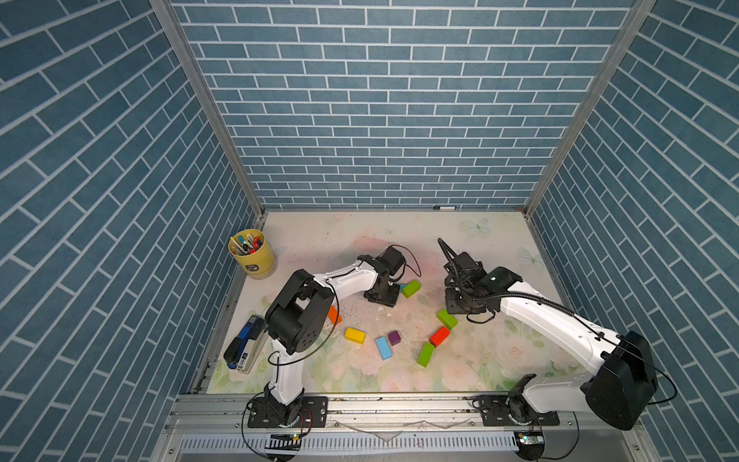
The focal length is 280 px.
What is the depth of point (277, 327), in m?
0.52
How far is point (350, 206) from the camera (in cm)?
126.9
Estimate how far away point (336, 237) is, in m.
1.14
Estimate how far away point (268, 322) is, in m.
0.53
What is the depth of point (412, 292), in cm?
95.7
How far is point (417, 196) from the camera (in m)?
1.22
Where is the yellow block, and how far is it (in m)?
(357, 336), 0.871 m
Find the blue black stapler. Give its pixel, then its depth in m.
(241, 353), 0.813 m
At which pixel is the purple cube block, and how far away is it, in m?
(395, 338), 0.863 m
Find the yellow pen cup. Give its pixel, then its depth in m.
(249, 246), 0.977 m
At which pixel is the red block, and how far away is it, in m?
(437, 339), 0.857 m
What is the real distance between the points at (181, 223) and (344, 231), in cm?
54.8
